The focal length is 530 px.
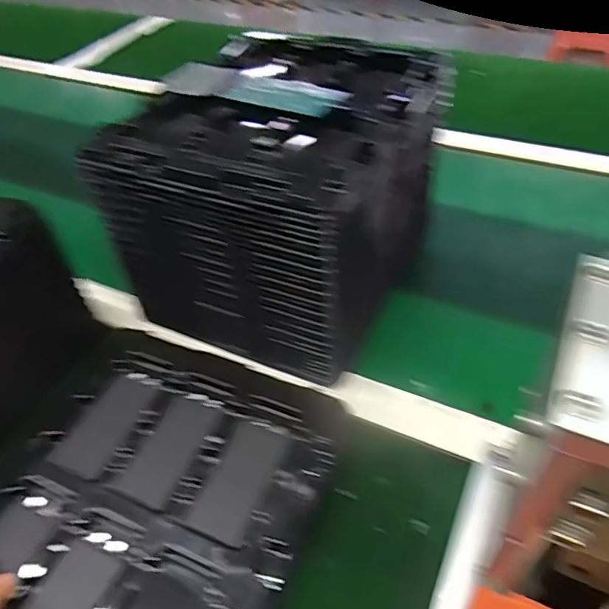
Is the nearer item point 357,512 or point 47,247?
point 357,512

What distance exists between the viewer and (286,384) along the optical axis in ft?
1.347

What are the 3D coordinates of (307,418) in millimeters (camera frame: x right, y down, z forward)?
(3, 87, 402)

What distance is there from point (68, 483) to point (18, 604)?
0.077 meters

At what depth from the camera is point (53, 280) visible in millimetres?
447

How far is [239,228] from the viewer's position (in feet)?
1.247

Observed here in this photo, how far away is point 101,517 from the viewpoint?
357 mm

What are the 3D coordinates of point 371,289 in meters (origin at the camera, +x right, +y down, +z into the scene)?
(0.061, -0.014, 0.486)

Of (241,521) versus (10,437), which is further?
(10,437)

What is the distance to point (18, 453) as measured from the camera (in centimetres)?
45.4

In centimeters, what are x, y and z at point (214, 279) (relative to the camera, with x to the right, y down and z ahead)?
(-7.2, -2.0, 42.5)

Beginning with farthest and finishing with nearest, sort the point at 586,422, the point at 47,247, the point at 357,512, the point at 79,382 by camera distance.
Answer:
1. the point at 79,382
2. the point at 47,247
3. the point at 357,512
4. the point at 586,422

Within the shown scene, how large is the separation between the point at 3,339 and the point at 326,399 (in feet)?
0.850

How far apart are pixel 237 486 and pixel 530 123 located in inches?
25.89

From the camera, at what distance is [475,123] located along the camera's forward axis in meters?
0.743

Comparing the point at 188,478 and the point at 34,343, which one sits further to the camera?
the point at 34,343

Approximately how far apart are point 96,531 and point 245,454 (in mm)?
109

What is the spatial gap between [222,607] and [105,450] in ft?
0.475

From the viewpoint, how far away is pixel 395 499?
1.301 ft

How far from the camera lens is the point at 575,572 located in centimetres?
22.8

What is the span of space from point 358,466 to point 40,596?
0.225 metres

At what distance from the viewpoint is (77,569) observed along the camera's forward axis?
0.336m

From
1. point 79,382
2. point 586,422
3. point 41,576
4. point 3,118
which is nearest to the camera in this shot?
point 586,422
